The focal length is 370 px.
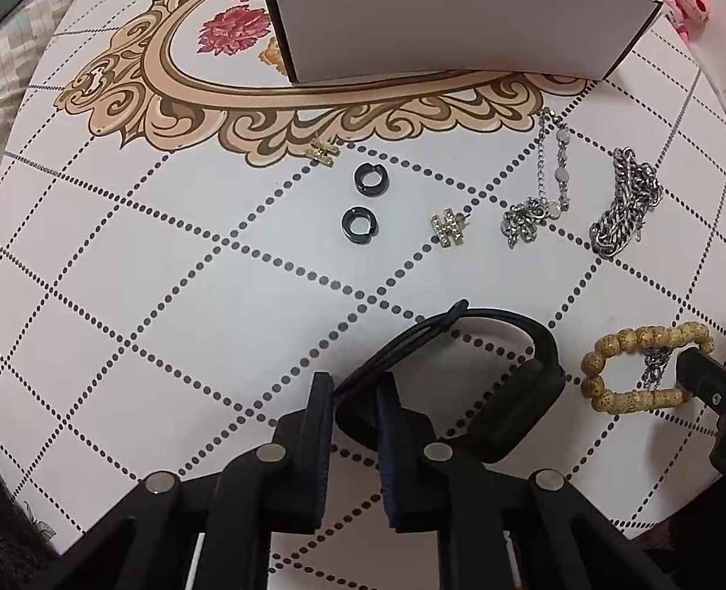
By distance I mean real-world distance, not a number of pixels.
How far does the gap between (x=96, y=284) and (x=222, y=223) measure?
0.070m

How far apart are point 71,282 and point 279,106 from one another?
131mm

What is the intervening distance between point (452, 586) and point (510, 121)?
0.170m

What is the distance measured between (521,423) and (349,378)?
0.200 feet

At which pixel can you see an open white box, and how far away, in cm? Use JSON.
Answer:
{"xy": [454, 4], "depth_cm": 10.6}

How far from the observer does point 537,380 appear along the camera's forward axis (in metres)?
0.111

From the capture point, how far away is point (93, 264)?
13.6 cm

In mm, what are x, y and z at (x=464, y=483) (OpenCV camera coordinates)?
(21, 39, 66)

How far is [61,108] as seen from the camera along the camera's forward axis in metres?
0.151

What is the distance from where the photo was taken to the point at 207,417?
5.02 inches

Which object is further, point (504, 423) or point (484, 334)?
point (484, 334)

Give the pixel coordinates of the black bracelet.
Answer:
(495, 395)

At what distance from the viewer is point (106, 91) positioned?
151mm

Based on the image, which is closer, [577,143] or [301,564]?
[301,564]

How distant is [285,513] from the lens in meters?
0.061

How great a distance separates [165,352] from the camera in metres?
0.131

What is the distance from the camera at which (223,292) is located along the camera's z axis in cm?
13.4

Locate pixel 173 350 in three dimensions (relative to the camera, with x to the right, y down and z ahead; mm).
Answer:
(-76, 23, 131)

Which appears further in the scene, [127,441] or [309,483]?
[127,441]
